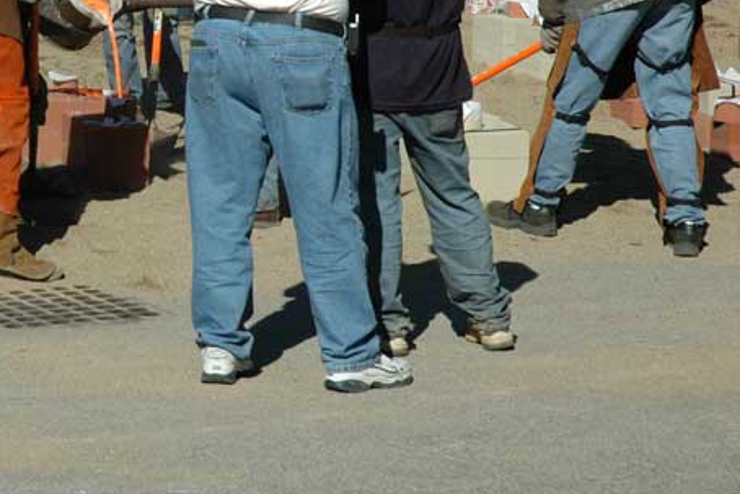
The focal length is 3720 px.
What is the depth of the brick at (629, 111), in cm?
1914.4
